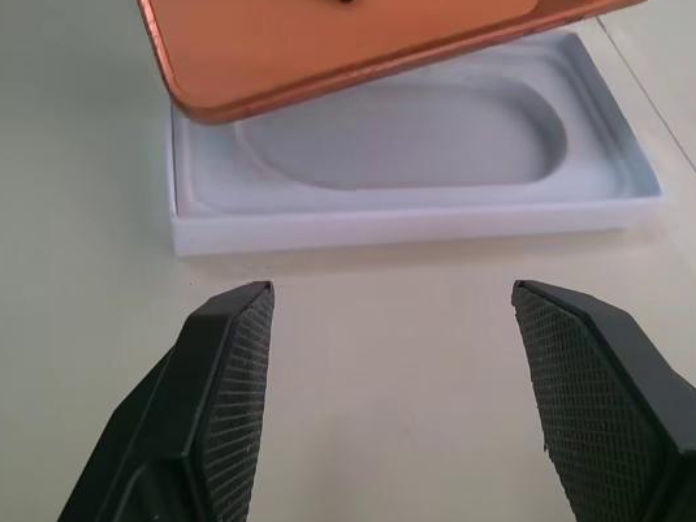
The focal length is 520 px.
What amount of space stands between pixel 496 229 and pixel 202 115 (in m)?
0.117

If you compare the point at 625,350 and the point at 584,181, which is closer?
the point at 625,350

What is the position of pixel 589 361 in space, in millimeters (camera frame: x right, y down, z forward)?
(34, 14, 71)

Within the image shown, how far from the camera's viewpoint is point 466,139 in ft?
0.732

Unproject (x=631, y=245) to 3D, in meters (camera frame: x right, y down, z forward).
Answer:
(0.120, -0.007, 0.215)

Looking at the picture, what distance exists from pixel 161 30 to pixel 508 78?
171 millimetres

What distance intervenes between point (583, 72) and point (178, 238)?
0.714 feet

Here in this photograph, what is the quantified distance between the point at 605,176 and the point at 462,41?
0.114 metres

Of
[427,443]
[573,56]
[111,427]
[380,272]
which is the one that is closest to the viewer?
[111,427]

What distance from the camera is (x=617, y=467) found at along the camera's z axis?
0.065 metres

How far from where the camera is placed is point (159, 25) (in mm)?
142

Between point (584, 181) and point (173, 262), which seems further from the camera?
point (584, 181)

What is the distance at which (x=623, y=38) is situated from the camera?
11.60 inches

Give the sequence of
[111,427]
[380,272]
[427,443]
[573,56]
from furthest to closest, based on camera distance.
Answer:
[573,56] > [380,272] > [427,443] > [111,427]

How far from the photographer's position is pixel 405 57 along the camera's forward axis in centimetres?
15.4

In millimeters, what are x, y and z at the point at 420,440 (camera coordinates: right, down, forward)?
(18, 45, 129)

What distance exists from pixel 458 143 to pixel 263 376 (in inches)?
6.38

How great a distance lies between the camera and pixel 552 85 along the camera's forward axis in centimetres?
25.5

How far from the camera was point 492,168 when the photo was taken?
21.8cm

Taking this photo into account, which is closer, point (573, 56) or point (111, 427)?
point (111, 427)

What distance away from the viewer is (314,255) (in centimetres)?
17.7

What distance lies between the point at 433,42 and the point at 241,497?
5.36 inches

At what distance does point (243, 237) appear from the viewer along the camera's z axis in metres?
0.171
